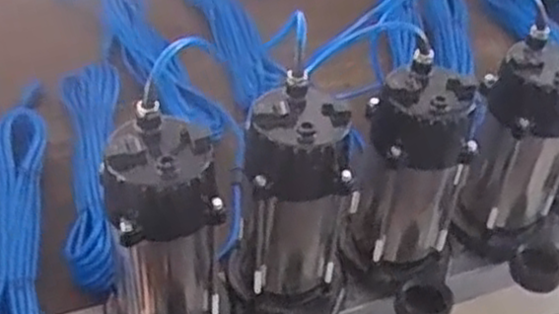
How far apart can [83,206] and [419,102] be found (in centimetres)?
40.2

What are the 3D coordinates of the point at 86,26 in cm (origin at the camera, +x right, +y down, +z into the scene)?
(-32.8, -22.2, 128.7)

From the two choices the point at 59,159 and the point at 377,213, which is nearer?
the point at 377,213

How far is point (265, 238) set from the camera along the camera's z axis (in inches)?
26.88

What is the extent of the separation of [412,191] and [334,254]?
0.101 meters

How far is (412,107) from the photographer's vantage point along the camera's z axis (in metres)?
0.685

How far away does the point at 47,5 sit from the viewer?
1282 mm

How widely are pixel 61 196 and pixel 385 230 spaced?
1.260ft

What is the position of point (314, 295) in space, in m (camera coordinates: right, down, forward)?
(0.035, 0.139, 0.750)

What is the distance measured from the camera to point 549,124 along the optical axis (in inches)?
28.89

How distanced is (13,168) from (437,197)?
47.0 centimetres

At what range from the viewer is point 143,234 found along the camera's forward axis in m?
0.601

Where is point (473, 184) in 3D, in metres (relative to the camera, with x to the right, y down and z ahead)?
(0.210, 0.029, 0.810)

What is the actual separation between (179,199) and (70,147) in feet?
1.227

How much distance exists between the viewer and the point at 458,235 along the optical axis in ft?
2.711

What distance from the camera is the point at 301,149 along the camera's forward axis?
0.618 m

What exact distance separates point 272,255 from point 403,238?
14.6cm

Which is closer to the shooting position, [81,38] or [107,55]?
[107,55]

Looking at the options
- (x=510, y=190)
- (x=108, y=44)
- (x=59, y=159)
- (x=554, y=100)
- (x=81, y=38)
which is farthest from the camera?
(x=81, y=38)

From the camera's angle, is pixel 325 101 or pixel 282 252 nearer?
pixel 325 101

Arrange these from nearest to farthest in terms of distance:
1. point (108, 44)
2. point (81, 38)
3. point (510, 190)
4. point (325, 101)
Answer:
point (325, 101), point (510, 190), point (108, 44), point (81, 38)

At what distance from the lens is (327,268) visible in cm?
74.1

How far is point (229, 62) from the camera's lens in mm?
1057
